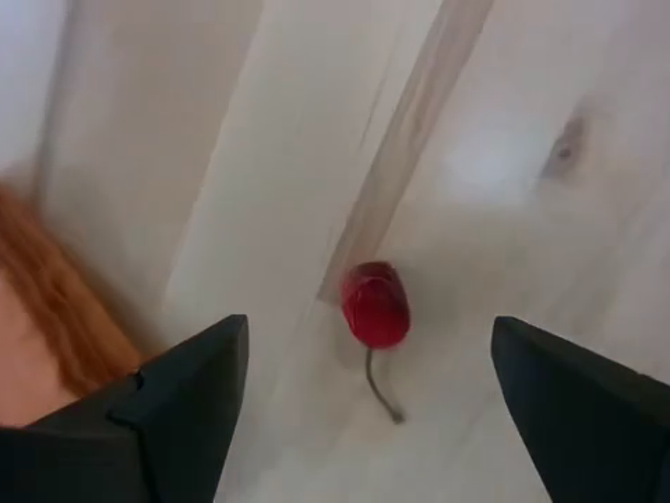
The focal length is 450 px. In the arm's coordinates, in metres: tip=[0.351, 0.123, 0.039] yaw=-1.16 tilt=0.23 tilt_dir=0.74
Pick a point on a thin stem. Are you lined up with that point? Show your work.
Thin stem: at (371, 376)
Going straight down, the gripper lands at: (372, 322)
Error right in the picture ≈ 0.001 m
Error up in the picture ≈ -0.023 m
Picture right, in the arm's axes = (cos(yaw), sin(yaw)) = (cos(-1.16), sin(-1.16)) = (0.399, -0.917)
Picture up, in the arm's axes = (-sin(yaw), cos(yaw)) = (0.917, 0.399)
Move = error right × picture right + error up × picture up = 0.001 × (0.399, -0.917) + (-0.023) × (0.917, 0.399) = (-0.021, -0.010) m
Target = tip + move = (0.351, 0.123) + (-0.021, -0.010) = (0.330, 0.113) m
Distance to move = √((-0.021)² + (-0.010)²) = 0.023 m
Lined up (within 0.02 m)? 0.023 ≥ 0.02, so no
